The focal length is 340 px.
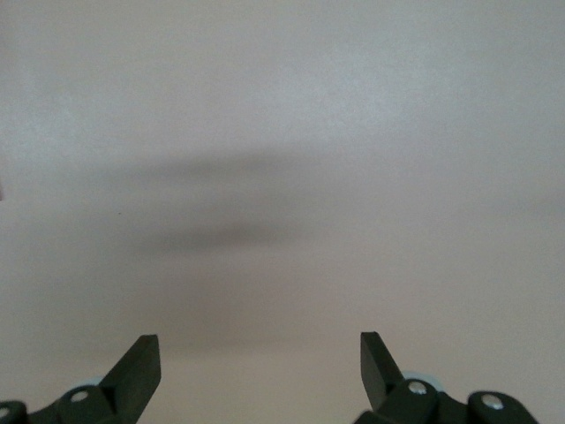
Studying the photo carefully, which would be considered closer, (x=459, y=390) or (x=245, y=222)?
(x=245, y=222)

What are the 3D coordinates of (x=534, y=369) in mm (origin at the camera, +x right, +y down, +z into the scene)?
(417, 261, 566)

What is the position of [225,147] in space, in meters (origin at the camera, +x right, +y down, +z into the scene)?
(-0.085, -0.094, 0.491)

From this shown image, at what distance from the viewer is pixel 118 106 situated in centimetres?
48.1

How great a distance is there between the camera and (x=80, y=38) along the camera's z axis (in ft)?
1.51

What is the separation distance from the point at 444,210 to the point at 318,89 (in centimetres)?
25.4

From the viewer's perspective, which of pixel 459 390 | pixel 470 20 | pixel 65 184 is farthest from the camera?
pixel 459 390

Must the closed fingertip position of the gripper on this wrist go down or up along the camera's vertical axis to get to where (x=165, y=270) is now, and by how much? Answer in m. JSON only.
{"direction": "down", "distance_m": 0.032}

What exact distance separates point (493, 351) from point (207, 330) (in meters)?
0.47

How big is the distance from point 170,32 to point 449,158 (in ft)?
1.38

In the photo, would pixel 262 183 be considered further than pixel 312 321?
No

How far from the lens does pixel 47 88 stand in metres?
0.48

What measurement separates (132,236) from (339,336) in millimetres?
368

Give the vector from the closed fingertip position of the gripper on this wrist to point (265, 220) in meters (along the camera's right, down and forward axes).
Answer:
(-0.019, -0.049, 0.352)

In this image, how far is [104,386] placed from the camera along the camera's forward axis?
0.11 meters

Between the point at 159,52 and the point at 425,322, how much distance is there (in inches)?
22.42

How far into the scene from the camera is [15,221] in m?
0.53

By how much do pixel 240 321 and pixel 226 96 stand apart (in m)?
0.35

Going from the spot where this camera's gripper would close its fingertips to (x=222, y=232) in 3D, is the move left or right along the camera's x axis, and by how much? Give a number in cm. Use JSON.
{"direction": "left", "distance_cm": 8.5}

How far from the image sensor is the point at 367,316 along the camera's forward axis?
55.1cm

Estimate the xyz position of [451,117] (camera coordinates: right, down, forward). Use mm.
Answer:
(230, -132, 469)

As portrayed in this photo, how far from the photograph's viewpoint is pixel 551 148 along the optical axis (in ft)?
1.56

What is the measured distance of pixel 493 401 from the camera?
0.09m

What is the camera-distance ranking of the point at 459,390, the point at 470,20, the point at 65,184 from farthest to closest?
the point at 459,390
the point at 65,184
the point at 470,20

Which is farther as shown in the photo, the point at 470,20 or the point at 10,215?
the point at 10,215

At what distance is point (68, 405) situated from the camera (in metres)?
0.10

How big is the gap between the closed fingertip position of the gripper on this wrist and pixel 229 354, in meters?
0.46
